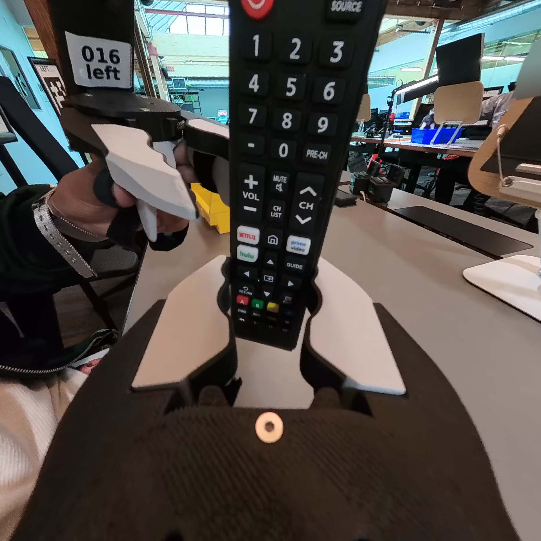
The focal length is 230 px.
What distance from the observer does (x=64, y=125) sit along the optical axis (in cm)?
12.6

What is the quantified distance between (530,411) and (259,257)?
0.269 m

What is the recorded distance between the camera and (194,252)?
440mm

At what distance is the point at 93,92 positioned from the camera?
16.4 centimetres

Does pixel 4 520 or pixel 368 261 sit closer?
pixel 4 520

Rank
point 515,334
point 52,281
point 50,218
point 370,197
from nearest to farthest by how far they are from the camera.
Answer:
point 50,218
point 515,334
point 52,281
point 370,197

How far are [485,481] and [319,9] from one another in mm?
121

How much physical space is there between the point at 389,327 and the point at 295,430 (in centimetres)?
5.1

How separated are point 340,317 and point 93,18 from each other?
8.97 inches

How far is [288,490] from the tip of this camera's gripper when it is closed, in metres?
0.114

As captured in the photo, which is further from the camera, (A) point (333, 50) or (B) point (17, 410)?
(B) point (17, 410)

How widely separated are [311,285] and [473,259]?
42.9 cm

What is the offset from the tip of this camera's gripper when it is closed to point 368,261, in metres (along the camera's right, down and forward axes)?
(0.171, -0.008, 0.249)

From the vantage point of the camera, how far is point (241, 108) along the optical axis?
0.079m

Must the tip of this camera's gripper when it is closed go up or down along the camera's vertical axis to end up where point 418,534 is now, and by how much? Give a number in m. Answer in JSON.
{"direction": "down", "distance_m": 0.051}

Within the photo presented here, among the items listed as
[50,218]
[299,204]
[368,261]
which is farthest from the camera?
[368,261]

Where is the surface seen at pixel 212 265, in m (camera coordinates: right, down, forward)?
(-0.030, -0.003, 0.116)

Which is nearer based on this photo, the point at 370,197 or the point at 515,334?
the point at 515,334

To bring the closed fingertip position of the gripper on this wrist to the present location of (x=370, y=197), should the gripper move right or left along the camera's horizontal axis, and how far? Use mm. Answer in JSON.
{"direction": "right", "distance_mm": 297}

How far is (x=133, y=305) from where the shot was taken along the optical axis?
0.319 metres

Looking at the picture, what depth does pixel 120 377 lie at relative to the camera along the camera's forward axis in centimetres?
6.4

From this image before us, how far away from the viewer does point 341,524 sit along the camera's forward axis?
0.126ft

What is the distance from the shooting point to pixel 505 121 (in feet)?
0.948

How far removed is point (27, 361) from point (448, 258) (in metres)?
0.614

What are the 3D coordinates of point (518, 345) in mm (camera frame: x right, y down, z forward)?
(268, 81, 245)

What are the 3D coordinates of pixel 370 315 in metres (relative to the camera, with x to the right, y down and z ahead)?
(0.038, 0.017, 0.087)

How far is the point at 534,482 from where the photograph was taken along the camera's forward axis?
6.10 inches
